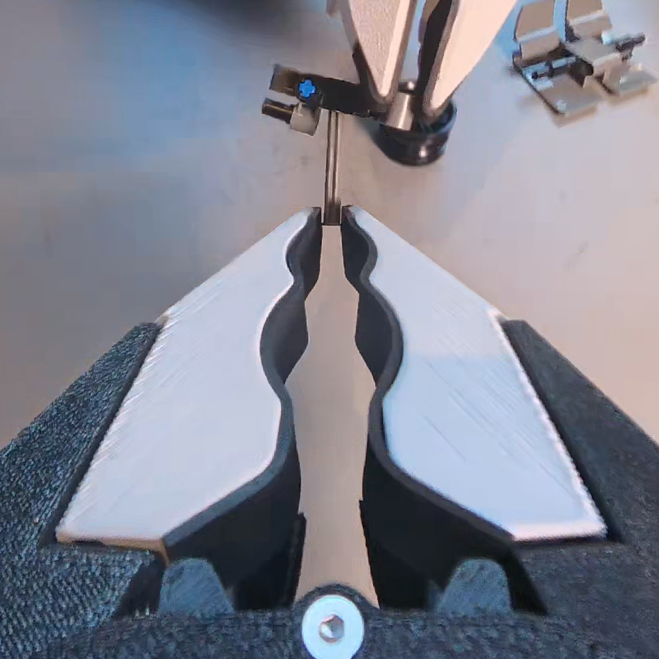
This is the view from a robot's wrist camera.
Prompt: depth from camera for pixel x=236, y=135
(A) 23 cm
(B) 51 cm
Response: (A)

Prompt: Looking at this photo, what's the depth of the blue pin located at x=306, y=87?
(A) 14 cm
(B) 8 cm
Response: (A)

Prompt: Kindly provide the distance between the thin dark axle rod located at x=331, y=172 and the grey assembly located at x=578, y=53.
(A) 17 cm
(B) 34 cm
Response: (A)

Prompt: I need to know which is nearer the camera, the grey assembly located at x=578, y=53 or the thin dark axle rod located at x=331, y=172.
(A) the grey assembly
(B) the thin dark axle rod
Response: (B)

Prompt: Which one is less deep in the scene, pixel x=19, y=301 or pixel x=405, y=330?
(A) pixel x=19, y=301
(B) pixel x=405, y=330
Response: (B)

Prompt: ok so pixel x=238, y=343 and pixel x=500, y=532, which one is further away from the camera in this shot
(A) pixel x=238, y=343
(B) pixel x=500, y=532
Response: (A)

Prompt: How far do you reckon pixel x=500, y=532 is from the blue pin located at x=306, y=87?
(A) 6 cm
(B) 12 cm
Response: (B)

